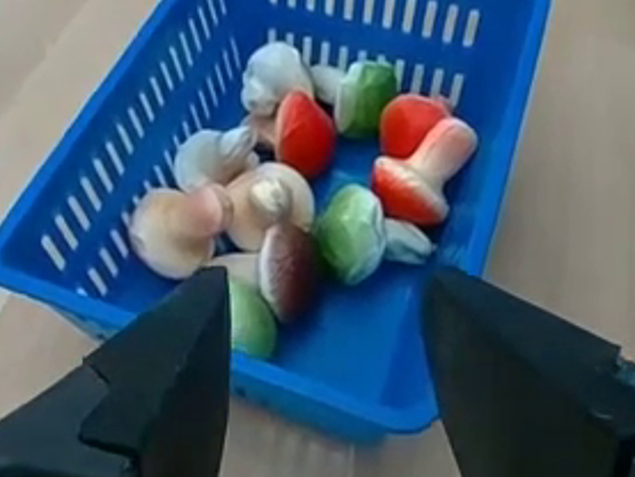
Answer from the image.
### What's the length of the vector from the blue basket at [271, 175] to the surface at [17, 72]? (in metres) A rough figure will do.
0.13 metres

### please estimate depth for the surface at [436, 143]
(in metres) A rough figure will do.
0.23 metres

### How far away from the viewer does the surface at [585, 381] sit? (in metres) A rough figure will do.
0.07 metres

### How far off is the blue basket at [271, 175] from whoever took this picture? (in metres) A rough figure will do.
0.23 metres

### How far into the scene is the surface at [17, 72], counting from the camera? (in metres) A rough figure will do.
0.29 metres

### Could you work out the distance between the surface at [232, 202] and the surface at [585, 381]? (in metres) A rough figure will do.
0.16 metres

### Estimate depth: the surface at [17, 40]. (in metres) A rough figure will do.
0.30 metres

